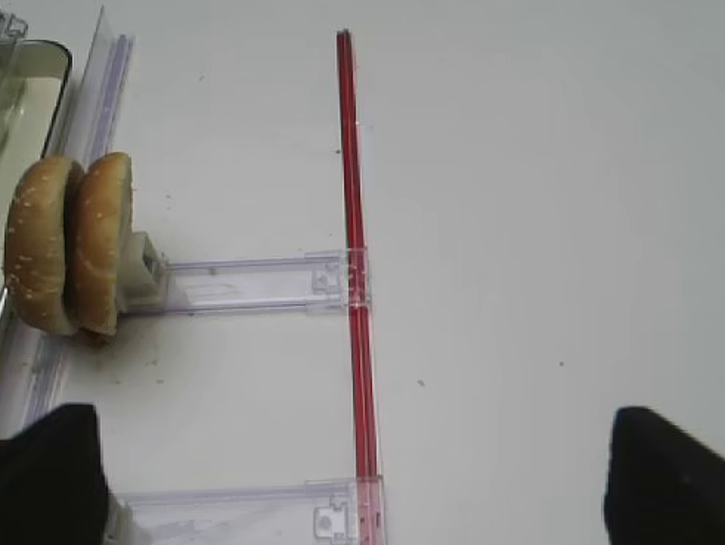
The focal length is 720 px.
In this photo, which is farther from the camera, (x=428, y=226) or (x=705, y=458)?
(x=428, y=226)

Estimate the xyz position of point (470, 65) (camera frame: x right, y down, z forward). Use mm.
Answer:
(77, -148, 514)

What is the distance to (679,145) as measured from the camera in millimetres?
465

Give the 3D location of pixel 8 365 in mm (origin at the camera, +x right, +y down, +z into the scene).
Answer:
(-186, 49, 380)

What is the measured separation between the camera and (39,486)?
0.319 feet

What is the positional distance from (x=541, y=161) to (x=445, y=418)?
7.42 inches

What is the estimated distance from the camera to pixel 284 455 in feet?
1.148

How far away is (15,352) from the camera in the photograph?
38.5 centimetres

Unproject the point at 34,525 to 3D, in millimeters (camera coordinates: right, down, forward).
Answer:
(-44, 34, 97)

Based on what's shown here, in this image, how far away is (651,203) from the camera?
0.438 m

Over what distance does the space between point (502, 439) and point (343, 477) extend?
0.262 feet

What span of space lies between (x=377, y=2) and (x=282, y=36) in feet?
0.268

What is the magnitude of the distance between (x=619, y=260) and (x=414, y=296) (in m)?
0.120

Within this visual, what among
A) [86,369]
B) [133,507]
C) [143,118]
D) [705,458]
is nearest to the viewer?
[705,458]

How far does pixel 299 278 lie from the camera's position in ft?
1.345

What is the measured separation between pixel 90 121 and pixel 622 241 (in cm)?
34.9

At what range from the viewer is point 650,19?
539mm

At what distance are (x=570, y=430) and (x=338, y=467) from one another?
0.376ft

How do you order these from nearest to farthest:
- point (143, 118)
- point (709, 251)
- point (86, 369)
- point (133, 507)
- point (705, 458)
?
point (705, 458)
point (133, 507)
point (86, 369)
point (709, 251)
point (143, 118)

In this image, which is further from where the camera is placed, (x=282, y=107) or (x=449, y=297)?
(x=282, y=107)

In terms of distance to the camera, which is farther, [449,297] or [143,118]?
[143,118]

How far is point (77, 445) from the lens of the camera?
4.26 inches

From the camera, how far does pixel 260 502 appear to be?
13.27 inches
